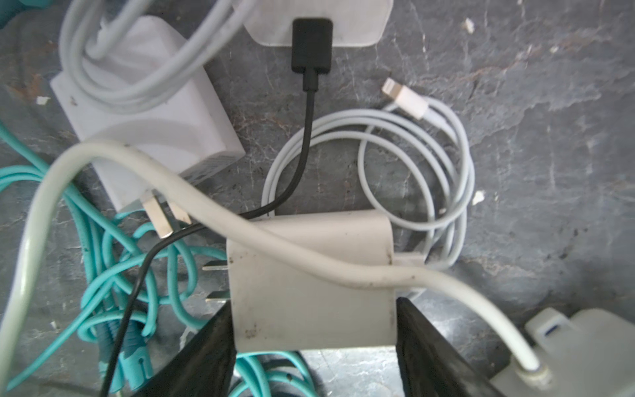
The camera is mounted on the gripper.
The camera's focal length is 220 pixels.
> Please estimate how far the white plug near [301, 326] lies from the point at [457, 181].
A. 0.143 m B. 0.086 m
B
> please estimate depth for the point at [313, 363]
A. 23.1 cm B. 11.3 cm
B
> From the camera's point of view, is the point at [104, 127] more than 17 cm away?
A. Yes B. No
B
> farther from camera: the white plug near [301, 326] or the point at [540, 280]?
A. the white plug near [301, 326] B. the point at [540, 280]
B
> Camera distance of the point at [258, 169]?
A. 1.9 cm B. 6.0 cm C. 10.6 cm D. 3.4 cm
C
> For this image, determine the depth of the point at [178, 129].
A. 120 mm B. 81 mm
B
